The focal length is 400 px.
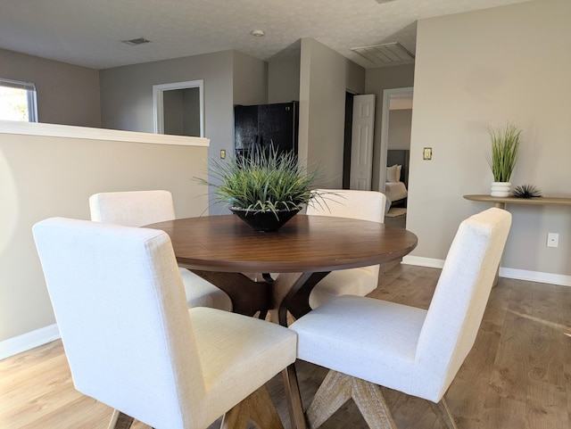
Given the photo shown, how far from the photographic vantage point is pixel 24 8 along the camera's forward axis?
3793 mm

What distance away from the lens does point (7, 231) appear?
6.59 ft

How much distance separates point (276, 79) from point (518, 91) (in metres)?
3.07

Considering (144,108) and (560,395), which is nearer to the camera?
(560,395)

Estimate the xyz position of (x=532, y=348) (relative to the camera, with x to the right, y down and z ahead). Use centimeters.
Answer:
(134, 73, 216)

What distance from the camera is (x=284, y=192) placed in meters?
1.51

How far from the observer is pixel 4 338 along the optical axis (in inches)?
78.3

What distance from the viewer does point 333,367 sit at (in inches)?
47.3

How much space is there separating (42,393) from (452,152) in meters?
3.57

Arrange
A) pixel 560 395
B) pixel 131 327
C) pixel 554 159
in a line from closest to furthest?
pixel 131 327 < pixel 560 395 < pixel 554 159

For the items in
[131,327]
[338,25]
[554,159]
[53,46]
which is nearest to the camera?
[131,327]

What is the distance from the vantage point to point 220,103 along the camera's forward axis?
202 inches

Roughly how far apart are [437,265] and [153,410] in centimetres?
350

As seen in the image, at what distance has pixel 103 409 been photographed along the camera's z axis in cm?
157

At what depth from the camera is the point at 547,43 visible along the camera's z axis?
327 centimetres

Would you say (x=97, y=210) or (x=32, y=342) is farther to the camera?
(x=32, y=342)

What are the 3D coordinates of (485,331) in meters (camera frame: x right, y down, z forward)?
(1.19, 0.69, 2.35)

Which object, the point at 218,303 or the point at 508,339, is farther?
the point at 508,339

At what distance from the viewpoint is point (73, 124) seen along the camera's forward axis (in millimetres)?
6043

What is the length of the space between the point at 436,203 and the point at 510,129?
90 centimetres

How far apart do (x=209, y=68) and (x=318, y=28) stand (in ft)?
5.72

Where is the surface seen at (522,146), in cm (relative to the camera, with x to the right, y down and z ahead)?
(204, -58, 341)

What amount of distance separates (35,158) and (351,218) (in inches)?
66.1
